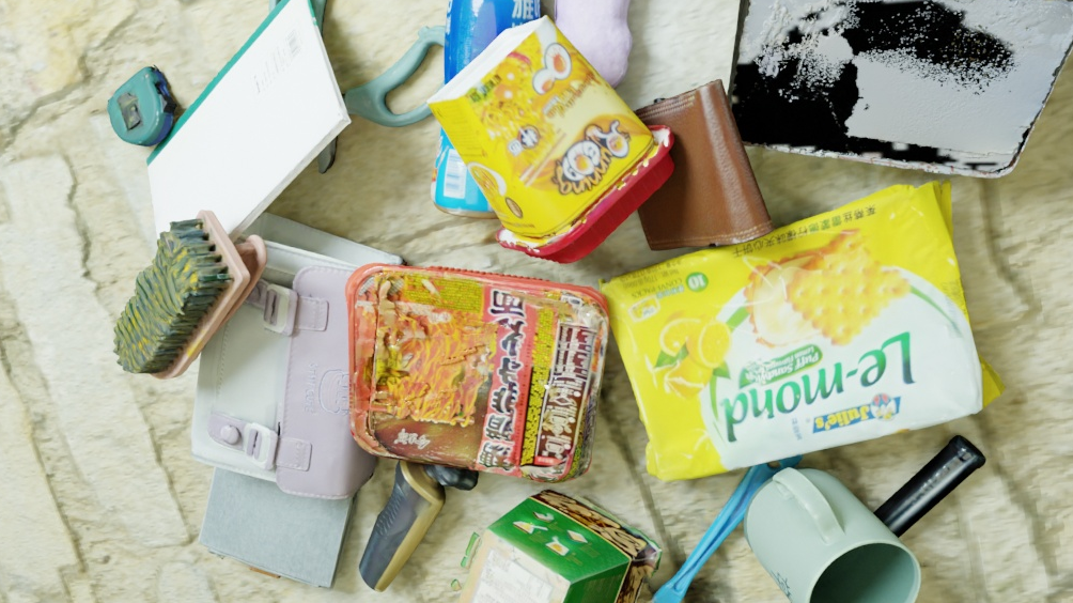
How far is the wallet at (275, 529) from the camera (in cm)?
86.1
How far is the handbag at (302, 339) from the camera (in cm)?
77.9
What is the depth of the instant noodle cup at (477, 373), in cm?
72.3
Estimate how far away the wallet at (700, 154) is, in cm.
64.2
